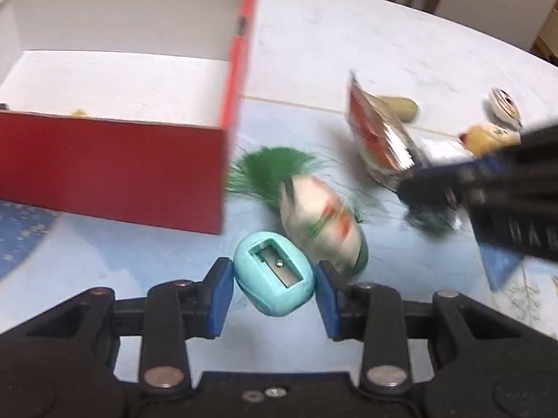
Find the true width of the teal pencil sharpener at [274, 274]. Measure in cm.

about 2.9 cm

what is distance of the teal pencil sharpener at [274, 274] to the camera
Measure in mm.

about 151 mm

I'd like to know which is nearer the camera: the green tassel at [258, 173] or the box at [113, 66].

the green tassel

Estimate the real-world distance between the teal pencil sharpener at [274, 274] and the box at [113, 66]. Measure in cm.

about 31.8 cm

